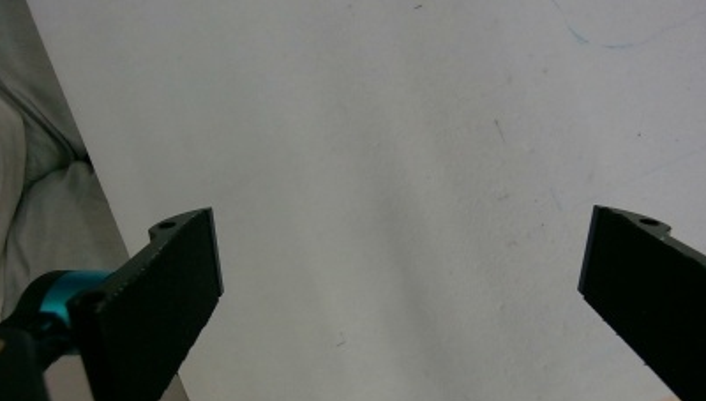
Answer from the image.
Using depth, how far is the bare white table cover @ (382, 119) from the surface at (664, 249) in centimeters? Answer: About 17.2 cm.
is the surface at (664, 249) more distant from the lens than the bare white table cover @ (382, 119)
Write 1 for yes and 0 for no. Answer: 0
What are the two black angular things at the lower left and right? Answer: They are the fingers of the gripper.
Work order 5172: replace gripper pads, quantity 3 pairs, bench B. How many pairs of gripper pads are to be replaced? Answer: 3 pairs
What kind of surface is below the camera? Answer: It is a flat, pale surface with a few small marks and scuffs.
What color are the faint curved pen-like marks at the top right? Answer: Blue
